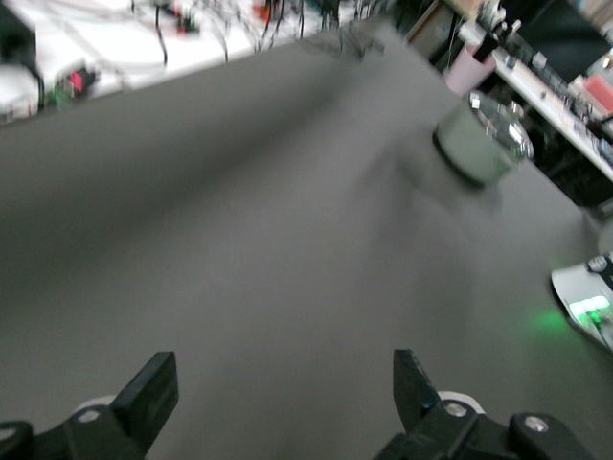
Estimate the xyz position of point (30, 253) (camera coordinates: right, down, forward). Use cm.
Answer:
(-29.2, 2.0, 38.4)

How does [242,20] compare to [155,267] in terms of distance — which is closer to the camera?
[155,267]

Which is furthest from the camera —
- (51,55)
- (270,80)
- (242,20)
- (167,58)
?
(242,20)

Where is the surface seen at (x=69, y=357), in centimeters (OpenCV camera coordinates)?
(-23.1, 11.9, 35.4)

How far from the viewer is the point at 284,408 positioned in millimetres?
435

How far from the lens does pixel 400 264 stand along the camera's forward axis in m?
0.689

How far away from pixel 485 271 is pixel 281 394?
0.588 meters

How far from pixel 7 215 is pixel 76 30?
368mm

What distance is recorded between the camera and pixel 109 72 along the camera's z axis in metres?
0.578

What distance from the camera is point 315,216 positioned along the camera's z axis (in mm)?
640

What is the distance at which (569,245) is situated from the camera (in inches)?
46.40

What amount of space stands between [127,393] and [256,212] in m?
0.466

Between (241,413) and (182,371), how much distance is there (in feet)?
0.263

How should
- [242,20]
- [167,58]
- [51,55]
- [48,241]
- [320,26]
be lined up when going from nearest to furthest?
[48,241], [51,55], [167,58], [242,20], [320,26]

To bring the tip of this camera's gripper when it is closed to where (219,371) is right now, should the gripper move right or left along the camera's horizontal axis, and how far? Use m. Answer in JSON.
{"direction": "left", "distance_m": 0.092}

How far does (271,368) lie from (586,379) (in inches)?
29.91

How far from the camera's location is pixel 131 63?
0.614 m

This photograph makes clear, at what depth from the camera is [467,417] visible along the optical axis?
0.101m

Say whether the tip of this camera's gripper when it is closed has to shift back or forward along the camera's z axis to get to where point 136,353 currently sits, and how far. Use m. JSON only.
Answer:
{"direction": "forward", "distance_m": 0.222}

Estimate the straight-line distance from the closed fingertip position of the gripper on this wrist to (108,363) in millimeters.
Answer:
288

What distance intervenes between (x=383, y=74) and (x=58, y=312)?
1.074m

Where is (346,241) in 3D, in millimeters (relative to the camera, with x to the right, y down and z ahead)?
(63, 12, 644)

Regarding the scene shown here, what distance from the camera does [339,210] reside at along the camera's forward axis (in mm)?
680

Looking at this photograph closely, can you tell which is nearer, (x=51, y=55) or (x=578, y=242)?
(x=51, y=55)

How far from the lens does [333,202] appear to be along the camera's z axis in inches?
26.92

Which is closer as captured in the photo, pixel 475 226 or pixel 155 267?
pixel 155 267

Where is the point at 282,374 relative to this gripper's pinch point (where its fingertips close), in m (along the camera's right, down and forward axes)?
(-0.024, 0.110, 0.292)
